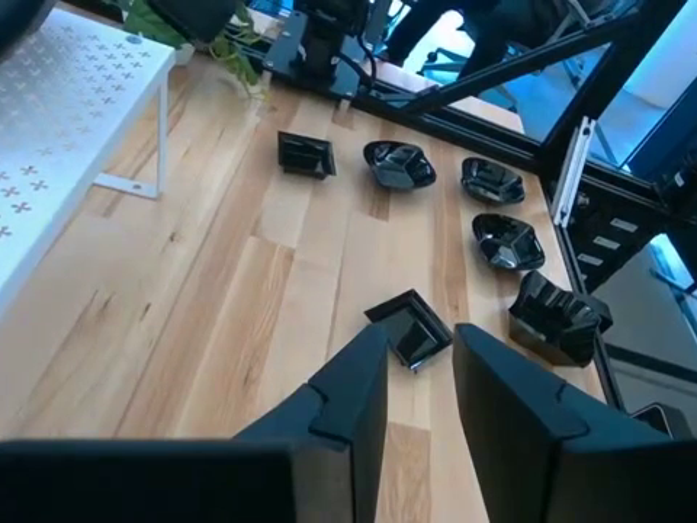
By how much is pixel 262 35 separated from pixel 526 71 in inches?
14.19

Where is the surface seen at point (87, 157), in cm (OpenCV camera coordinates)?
(-13.3, -5.3, 24.9)

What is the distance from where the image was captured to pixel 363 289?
0.43 meters

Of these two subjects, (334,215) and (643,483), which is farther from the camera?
(334,215)

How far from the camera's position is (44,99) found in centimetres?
26.8

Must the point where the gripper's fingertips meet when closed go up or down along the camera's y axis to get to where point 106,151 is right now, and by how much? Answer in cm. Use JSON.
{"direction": "up", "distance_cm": 8.0}

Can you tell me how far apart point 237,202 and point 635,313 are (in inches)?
78.54

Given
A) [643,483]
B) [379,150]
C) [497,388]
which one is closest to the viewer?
[643,483]

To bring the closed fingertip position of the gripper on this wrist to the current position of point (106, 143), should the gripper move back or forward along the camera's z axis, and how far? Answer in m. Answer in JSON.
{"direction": "forward", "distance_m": 0.153}

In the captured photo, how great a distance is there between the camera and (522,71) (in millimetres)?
588

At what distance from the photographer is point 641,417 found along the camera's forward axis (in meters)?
0.39

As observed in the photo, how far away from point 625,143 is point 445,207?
124.49 inches

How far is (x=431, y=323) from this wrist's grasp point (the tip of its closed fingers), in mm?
314

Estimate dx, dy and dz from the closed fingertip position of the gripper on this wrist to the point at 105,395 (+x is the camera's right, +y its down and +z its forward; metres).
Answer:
(-0.171, 0.065, 0.198)

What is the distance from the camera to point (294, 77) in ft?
2.02

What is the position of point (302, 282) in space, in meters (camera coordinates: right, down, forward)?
(-0.039, 0.019, 0.417)

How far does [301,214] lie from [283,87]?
0.24 metres

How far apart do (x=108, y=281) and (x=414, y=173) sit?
33.9 cm

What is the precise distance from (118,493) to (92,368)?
320 mm

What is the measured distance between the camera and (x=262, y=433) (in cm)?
6.0

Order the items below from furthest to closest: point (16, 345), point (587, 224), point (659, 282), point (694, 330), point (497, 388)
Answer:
point (659, 282), point (694, 330), point (587, 224), point (16, 345), point (497, 388)

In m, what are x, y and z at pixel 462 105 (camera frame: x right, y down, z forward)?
(0.185, -0.253, 0.753)

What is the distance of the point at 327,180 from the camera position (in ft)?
1.72

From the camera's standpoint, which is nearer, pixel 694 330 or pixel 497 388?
pixel 497 388

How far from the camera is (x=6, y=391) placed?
0.958ft

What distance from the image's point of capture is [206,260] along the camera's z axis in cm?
40.2

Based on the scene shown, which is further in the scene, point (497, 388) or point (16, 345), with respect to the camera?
point (16, 345)
